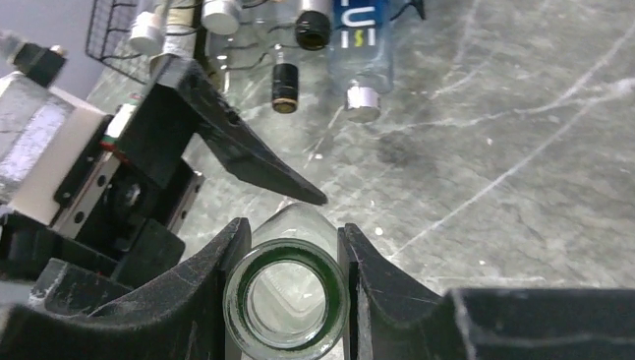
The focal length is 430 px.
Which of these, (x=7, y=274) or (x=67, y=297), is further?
(x=7, y=274)

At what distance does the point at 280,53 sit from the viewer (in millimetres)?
464

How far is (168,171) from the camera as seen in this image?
9.37 inches

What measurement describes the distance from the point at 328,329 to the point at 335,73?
1.064 ft

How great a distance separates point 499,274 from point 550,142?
120mm

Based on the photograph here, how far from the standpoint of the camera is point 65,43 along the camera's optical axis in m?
0.726

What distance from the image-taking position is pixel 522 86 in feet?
1.262

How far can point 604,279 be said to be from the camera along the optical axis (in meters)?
0.317

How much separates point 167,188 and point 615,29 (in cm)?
38.2

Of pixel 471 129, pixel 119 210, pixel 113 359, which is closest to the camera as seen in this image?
pixel 113 359

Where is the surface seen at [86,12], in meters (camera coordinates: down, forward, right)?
(-0.291, 0.729, -0.401)

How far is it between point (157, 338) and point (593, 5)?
1.459 ft

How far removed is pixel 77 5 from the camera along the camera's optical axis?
28.09 inches

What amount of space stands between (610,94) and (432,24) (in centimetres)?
18.3

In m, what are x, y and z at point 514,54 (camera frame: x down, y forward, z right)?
(-0.117, 0.396, 0.184)

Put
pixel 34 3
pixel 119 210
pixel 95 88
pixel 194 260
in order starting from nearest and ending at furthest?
pixel 194 260
pixel 119 210
pixel 34 3
pixel 95 88

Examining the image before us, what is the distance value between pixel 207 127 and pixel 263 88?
0.319m

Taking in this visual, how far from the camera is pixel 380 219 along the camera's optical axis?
41.9cm

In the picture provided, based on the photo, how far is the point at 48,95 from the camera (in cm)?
16.0

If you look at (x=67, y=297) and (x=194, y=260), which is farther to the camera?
(x=67, y=297)

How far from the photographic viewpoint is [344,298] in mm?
106

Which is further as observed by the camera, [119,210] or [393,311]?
[119,210]

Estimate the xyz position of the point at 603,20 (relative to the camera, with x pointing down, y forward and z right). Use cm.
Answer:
(-13.8, 36.5, 24.6)
